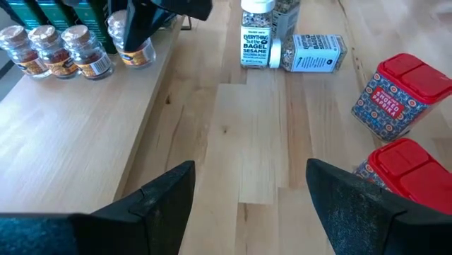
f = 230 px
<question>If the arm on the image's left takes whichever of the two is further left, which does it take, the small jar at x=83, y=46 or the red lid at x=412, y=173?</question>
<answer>the small jar</answer>
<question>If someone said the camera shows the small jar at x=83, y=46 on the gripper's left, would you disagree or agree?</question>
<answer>agree</answer>
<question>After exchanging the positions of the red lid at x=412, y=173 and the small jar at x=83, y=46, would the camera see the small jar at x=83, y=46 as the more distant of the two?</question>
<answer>no</answer>
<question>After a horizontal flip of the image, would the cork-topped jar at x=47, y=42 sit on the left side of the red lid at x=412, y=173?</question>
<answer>no</answer>
